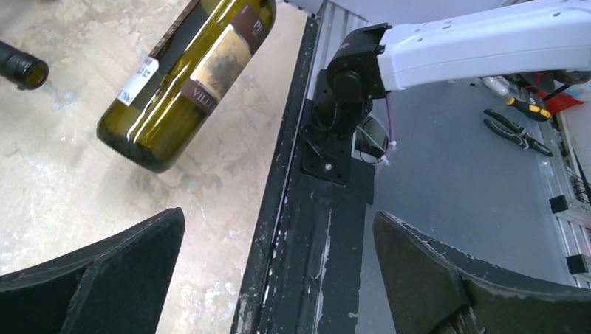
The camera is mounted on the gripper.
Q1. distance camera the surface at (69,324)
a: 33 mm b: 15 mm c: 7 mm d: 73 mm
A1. d: 73 mm

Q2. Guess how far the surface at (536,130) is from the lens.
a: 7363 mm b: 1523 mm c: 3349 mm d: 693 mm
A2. d: 693 mm

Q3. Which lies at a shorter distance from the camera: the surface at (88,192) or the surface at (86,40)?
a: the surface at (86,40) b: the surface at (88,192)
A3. b: the surface at (88,192)

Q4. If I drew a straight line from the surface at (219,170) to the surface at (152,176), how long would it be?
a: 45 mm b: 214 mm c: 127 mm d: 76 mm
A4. d: 76 mm

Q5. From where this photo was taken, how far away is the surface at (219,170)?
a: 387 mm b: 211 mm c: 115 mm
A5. a: 387 mm

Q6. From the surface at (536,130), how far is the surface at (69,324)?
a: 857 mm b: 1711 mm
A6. a: 857 mm

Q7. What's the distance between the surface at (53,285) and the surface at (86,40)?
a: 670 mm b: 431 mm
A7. b: 431 mm

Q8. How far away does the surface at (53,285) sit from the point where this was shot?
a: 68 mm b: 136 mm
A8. a: 68 mm

